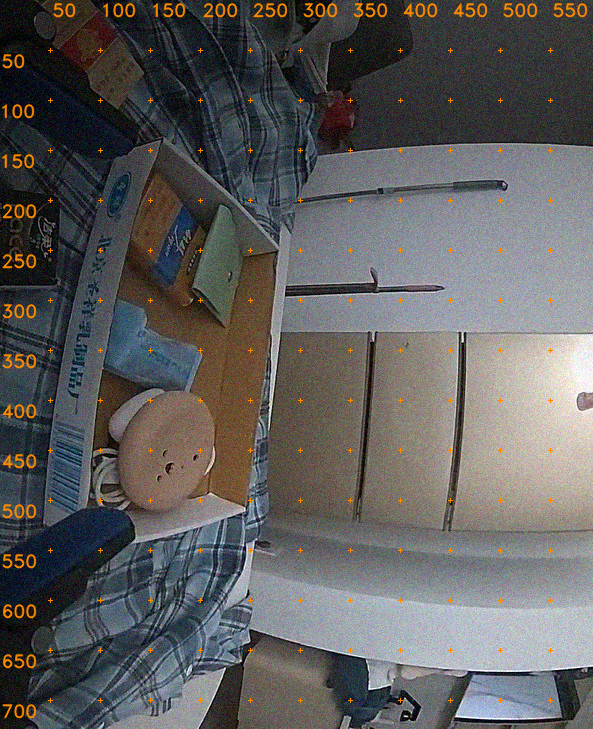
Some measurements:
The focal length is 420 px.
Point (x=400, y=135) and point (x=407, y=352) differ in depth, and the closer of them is point (x=407, y=352).
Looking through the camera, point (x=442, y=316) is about 154 centimetres away.
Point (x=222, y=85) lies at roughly 30 centimetres from the camera.
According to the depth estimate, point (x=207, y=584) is 33 centimetres from the camera.
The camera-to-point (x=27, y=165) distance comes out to 16 centimetres.
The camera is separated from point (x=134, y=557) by 27 centimetres.
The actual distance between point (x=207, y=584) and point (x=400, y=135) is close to 379 centimetres.
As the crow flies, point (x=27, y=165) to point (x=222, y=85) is 21 centimetres.
